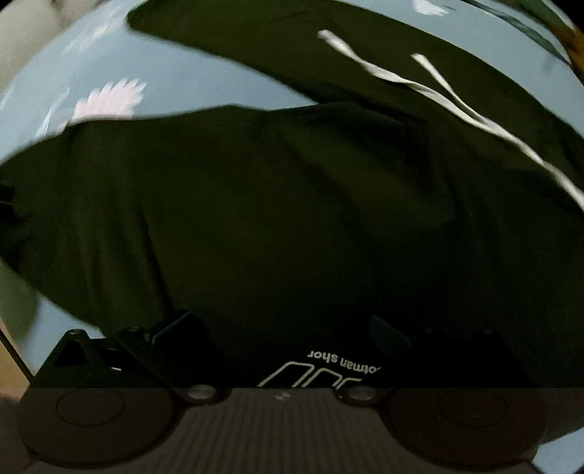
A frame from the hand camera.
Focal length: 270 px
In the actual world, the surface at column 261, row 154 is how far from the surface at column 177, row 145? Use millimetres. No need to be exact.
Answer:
74 millimeters
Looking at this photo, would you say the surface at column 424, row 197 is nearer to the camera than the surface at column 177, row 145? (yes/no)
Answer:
yes
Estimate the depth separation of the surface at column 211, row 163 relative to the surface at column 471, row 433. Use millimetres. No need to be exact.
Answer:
151 millimeters
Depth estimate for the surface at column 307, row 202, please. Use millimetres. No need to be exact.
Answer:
167 millimeters
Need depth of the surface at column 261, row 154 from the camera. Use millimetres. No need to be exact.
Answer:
183 millimeters
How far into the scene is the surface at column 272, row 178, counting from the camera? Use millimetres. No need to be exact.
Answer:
174 millimeters
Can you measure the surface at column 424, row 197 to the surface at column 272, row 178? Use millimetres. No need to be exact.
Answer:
102 millimeters
